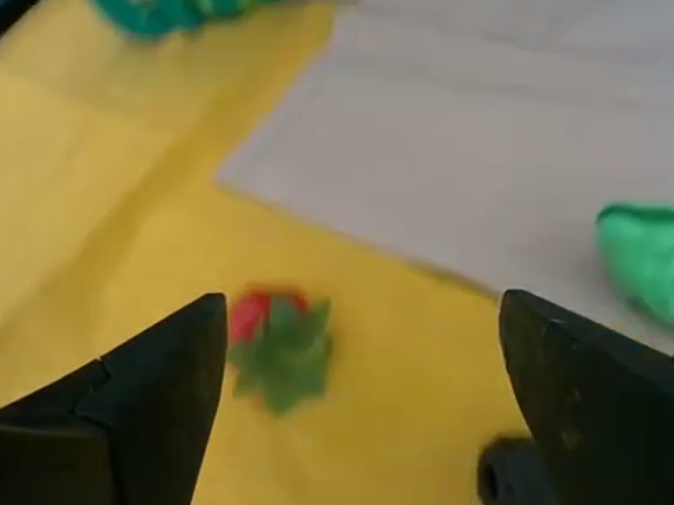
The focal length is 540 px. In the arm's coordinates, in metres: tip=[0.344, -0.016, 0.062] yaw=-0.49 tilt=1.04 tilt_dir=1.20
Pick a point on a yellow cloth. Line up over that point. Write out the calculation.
Yellow cloth: pixel (366, 457)
Spot straight below the gripper: (381, 428)
Offset right in the image: about -0.005 m
Offset up in the image: about -0.008 m
Image right, in the arm's axes = (cos(yaw), sin(yaw)) = (cos(-0.49), sin(-0.49)) = (0.882, -0.471)
Image up, in the arm's axes = (-sin(yaw), cos(yaw)) = (0.471, 0.882)
Move = offset right * image right + offset up * image up = -0.005 * (0.882, -0.471) + (-0.008) * (0.471, 0.882) = (-0.008, -0.005) m
Target = tip + move = (0.344, -0.016) + (-0.008, -0.005) = (0.336, -0.021) m
Length of the move = sqrt((-0.008)^2 + (-0.005)^2) = 0.009 m
Already lined up (within 0.02 m)? 0.009 < 0.02, so yes
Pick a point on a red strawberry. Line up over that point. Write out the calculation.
Red strawberry: pixel (252, 307)
Spot straight below the gripper: (381, 428)
Offset right in the image: about -0.035 m
Offset up in the image: about 0.031 m
Image right, in the arm's axes = (cos(yaw), sin(yaw)) = (cos(-0.49), sin(-0.49)) = (0.882, -0.471)
Image up, in the arm's axes = (-sin(yaw), cos(yaw)) = (0.471, 0.882)
Move = offset right * image right + offset up * image up = -0.035 * (0.882, -0.471) + 0.031 * (0.471, 0.882) = (-0.016, 0.044) m
Target = tip + move = (0.344, -0.016) + (-0.016, 0.044) = (0.328, 0.028) m
Length of the move = sqrt((-0.016)^2 + 0.044^2) = 0.047 m
Already lined up (within 0.02 m)? 0.047 >= 0.02, so no
